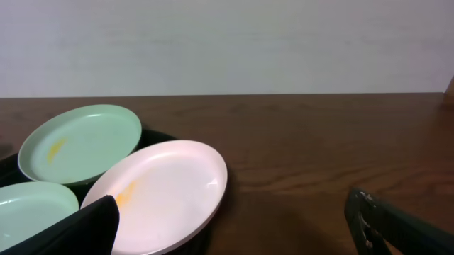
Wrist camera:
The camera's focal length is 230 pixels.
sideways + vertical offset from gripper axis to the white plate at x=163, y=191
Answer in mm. Left by 83 mm; down by 134 mm
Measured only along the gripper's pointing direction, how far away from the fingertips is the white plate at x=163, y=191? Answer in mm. 170 mm
